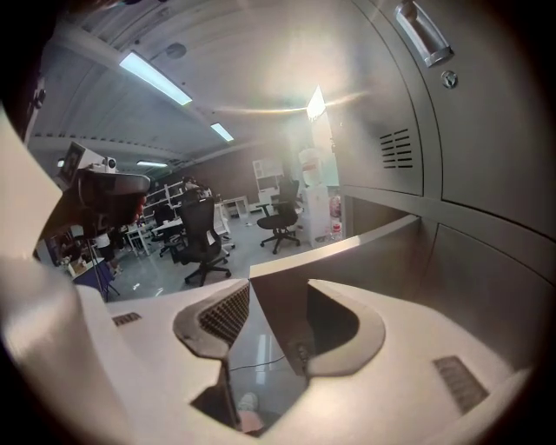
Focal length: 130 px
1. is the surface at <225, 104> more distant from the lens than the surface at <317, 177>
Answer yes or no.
yes
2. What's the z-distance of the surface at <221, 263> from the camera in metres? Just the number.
1.87
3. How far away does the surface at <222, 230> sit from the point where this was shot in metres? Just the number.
2.04
